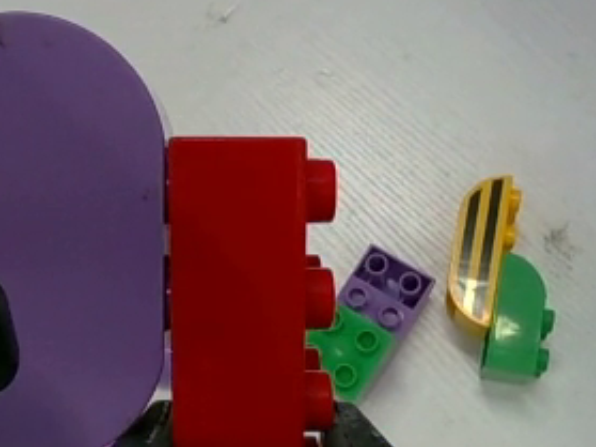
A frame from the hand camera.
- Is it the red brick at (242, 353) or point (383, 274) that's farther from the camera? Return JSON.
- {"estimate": "point (383, 274)"}
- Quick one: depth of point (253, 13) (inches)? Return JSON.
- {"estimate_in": 16.5}
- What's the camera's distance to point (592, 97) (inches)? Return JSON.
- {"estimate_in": 15.1}
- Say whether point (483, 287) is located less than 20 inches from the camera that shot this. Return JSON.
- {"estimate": true}
